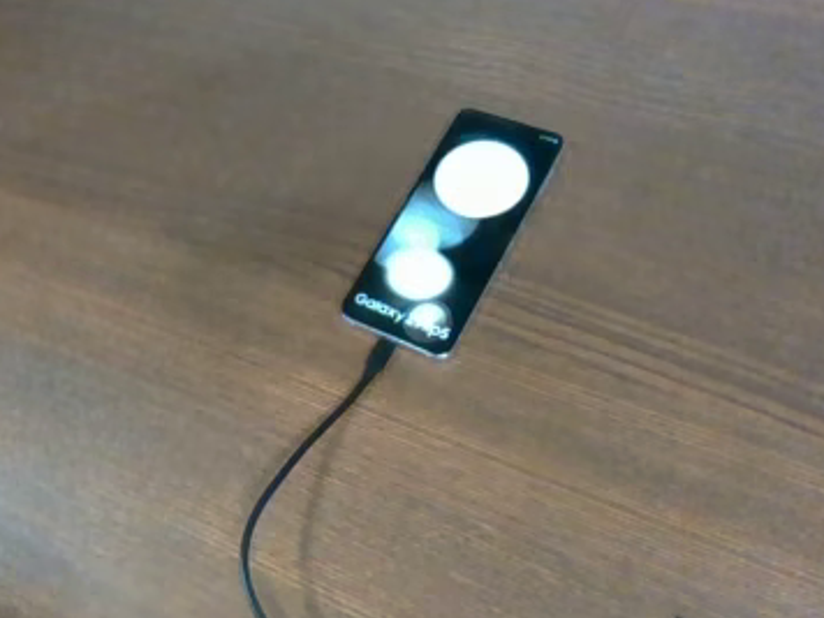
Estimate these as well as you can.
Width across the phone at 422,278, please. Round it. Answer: 7 centimeters
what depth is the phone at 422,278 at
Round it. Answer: 44 centimeters
